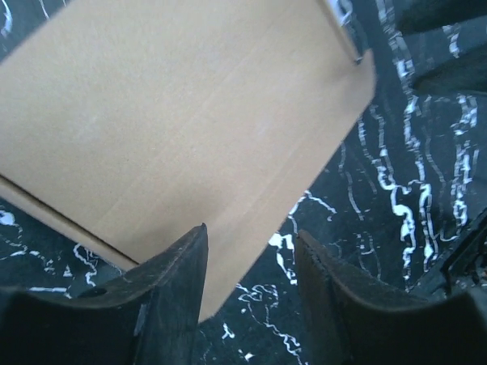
Operator: From the tips of the fingers, how far forward along the approach axis is the slim brown paper box at 158,117? Tell me briefly.
Robot: Roughly 5.0cm.
Operator: Tell me the sideways offset of the slim brown paper box at 158,117 relative to the end effector. Tell me briefly.
Robot: About 4.6cm left, I think.
